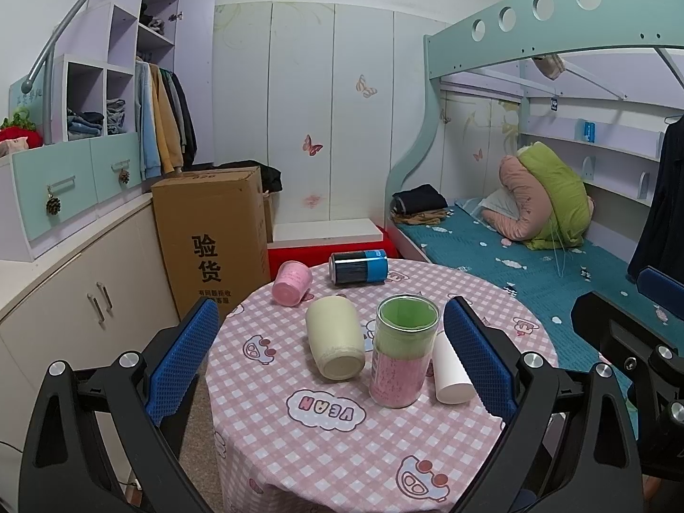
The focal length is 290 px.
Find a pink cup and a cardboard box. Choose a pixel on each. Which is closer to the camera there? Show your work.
Pink cup: at (291, 282), depth ≈ 50.6 cm
Cardboard box: at (212, 238), depth ≈ 112.7 cm
Depths: 50.6 < 112.7
Closer: pink cup
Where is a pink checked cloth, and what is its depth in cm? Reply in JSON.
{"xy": [330, 447], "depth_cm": 24.5}
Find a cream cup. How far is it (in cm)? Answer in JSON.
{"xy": [334, 344], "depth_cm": 33.5}
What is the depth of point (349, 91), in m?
1.716
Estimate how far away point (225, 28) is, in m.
1.465
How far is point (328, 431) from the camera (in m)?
0.267
